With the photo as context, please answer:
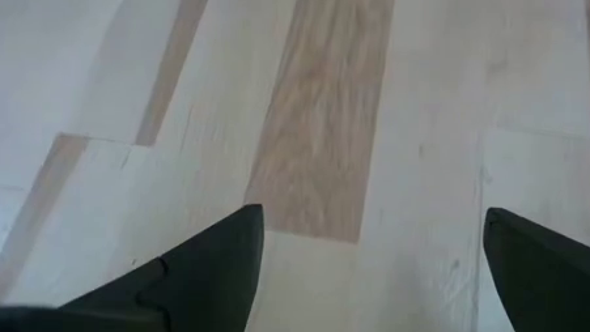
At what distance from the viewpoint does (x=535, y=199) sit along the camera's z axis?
15.2 centimetres

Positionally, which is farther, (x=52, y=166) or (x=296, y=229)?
(x=52, y=166)

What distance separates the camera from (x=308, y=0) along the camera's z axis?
0.20m

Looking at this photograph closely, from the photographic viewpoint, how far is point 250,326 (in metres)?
0.15

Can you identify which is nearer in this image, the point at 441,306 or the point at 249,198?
the point at 441,306

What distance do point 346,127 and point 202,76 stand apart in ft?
0.23

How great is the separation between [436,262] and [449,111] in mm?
62

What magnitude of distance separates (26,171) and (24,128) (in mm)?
21

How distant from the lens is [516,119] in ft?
0.54

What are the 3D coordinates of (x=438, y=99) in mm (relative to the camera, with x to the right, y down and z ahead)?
(61, -28, 173)

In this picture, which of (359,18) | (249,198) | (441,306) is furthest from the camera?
(359,18)

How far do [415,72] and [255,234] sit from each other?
115 mm

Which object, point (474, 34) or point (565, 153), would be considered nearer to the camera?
point (565, 153)

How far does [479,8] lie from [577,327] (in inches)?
6.33

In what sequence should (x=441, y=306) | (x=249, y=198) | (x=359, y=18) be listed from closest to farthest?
(x=441, y=306), (x=249, y=198), (x=359, y=18)

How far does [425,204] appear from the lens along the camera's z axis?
0.517 ft

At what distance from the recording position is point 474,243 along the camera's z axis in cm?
15.0

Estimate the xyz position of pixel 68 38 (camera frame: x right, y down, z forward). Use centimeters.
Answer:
(-10.7, -6.1, 21.1)

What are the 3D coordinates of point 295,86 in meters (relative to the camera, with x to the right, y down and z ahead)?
(0.000, -0.034, 0.185)

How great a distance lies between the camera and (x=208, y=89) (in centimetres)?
19.0

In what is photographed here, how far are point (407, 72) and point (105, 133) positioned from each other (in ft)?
0.43

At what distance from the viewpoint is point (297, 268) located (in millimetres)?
156

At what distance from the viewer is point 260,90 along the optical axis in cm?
18.6
